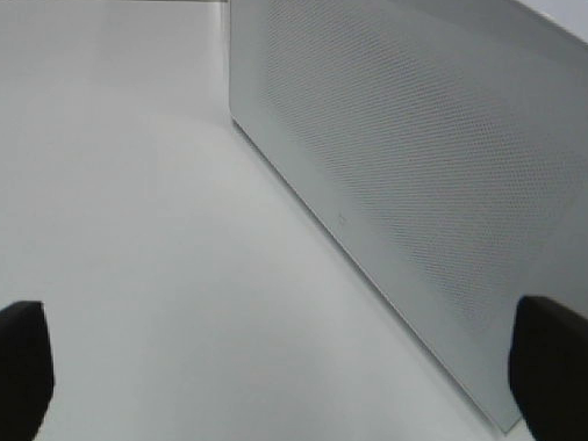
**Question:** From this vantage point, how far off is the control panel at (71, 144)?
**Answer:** not found

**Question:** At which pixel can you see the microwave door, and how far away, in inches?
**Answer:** no microwave door visible

